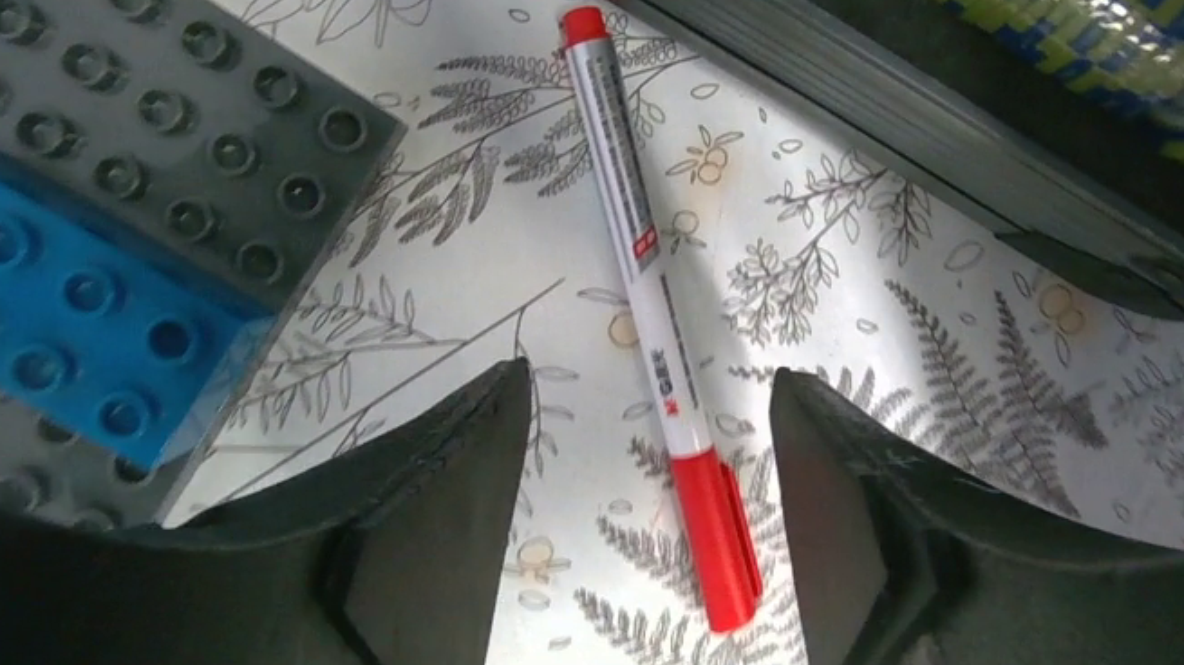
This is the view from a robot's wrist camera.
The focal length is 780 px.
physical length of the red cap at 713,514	40 mm
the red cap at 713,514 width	14 mm
